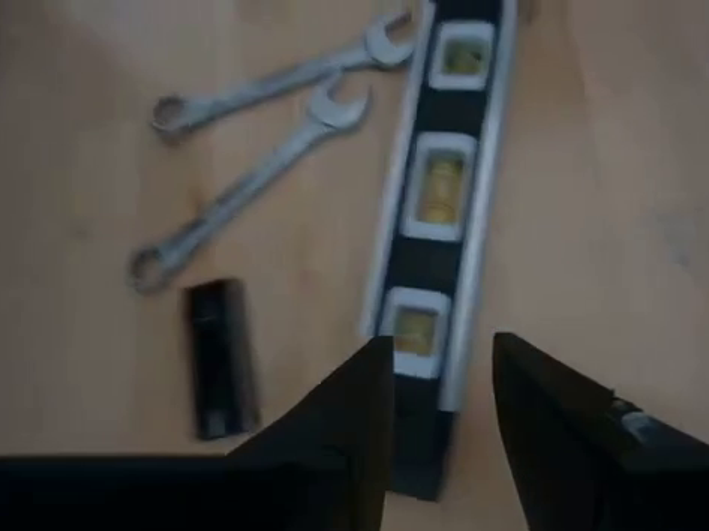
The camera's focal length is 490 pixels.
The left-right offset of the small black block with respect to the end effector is 8.4 cm to the left.
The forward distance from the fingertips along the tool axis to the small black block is 8.1 cm.
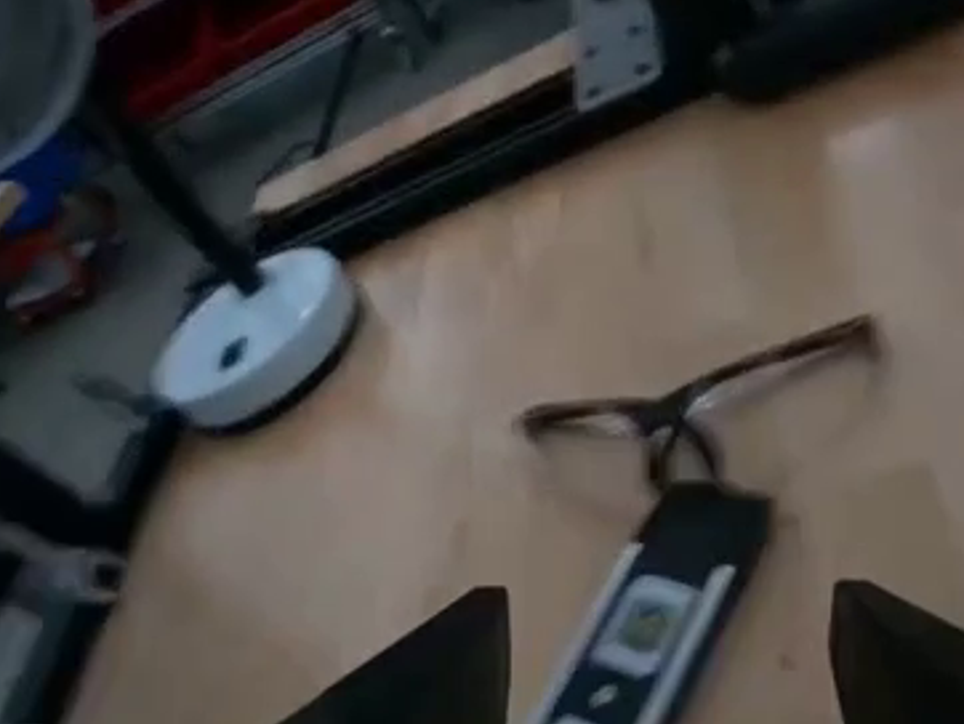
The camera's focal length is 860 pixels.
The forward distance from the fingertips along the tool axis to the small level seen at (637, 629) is 14.3 cm.
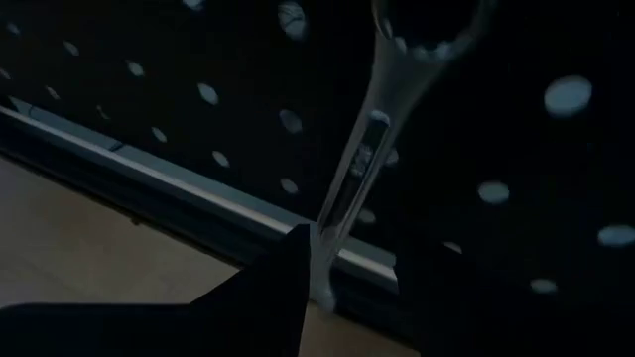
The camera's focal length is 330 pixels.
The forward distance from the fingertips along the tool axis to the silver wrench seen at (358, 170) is 0.7 cm.
